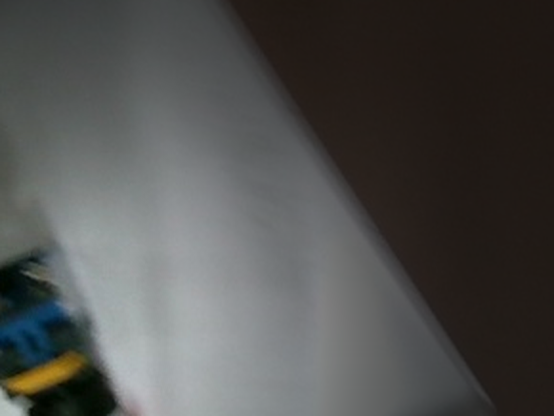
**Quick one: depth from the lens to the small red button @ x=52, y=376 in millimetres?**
296

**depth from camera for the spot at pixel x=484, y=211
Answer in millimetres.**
405

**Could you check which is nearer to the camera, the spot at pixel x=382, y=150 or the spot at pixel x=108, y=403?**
spot at pixel x=108, y=403

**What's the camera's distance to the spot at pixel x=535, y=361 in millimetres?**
415

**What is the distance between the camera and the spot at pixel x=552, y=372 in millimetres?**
419

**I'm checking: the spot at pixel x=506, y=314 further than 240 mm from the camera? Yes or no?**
Yes.

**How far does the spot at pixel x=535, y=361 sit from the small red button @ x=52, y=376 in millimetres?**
264

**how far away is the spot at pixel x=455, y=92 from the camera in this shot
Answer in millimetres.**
401

